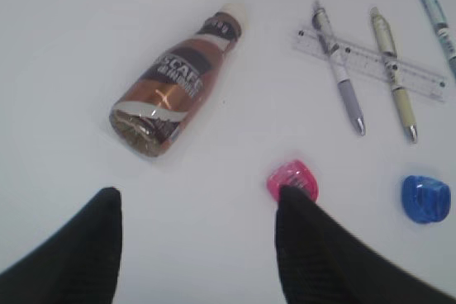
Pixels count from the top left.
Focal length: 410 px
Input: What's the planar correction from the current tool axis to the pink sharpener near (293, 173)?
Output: Right: 85 mm, down: 109 mm
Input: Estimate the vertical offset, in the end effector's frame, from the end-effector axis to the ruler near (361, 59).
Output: Down: 29 mm
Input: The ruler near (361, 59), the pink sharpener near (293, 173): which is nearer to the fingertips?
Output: Nearer: the pink sharpener
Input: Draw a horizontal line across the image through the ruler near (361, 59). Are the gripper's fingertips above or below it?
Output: Below
